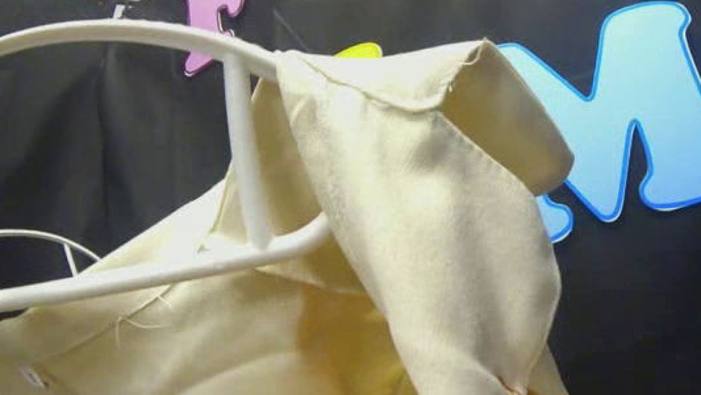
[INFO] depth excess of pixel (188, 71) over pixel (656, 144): 47 cm
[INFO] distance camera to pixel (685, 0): 37 cm
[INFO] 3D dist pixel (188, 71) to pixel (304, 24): 33 cm
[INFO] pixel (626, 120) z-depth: 43 cm
